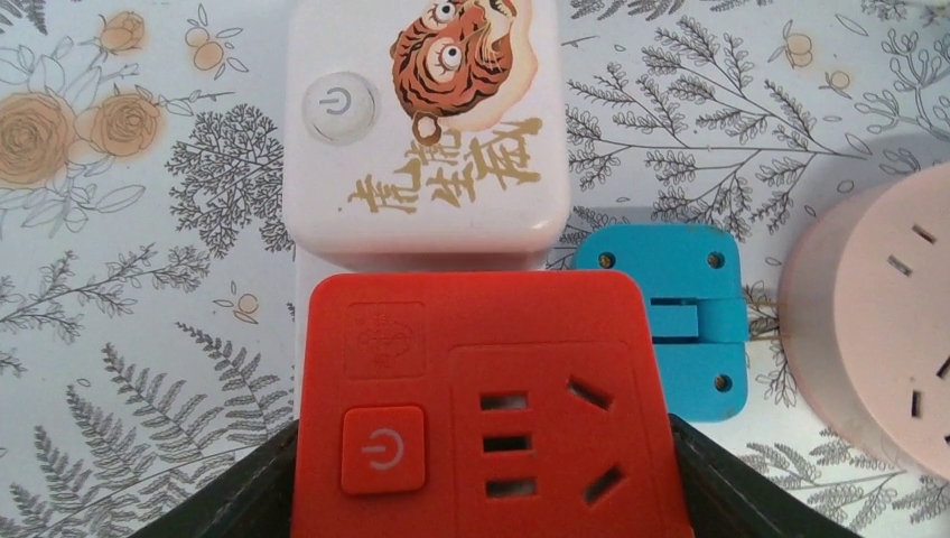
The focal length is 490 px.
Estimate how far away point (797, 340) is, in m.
0.161
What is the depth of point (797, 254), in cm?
17.1
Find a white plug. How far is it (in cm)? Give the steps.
Pixel: (865, 279)
Opposite edges: (864, 192), (864, 450)
Span in pixels = 450 - 192 = 258 px
Physical span ≈ 8.3 cm
Depth = focal length * physical span / span in pixels = 490 * 8.3 / 258 = 15.8 cm
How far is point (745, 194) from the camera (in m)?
0.178
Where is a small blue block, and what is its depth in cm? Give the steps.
Pixel: (678, 258)
Opposite edges: (635, 224), (747, 395)
Span in pixels = sqrt((747 - 635)^2 + (395 - 224)^2) = 204 px
Physical span ≈ 6.5 cm
Depth = focal length * physical span / span in pixels = 490 * 6.5 / 204 = 15.6 cm
